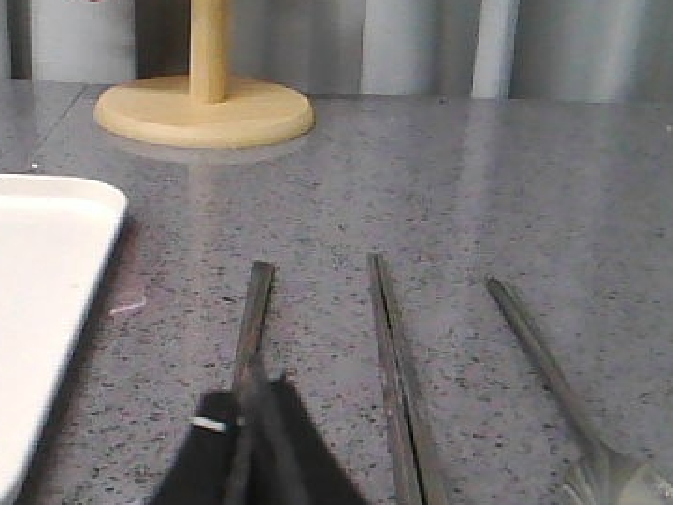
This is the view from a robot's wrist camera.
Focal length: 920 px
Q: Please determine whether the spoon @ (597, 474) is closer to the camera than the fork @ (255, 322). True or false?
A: True.
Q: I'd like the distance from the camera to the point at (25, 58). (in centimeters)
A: 70.2 centimeters.
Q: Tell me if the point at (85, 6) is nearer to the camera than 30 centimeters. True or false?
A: False.
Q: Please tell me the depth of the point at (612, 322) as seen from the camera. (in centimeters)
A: 38.3 centimeters.
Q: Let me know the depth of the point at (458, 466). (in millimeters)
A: 288 millimeters.
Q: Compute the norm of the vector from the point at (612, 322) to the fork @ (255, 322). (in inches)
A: 5.6 inches.
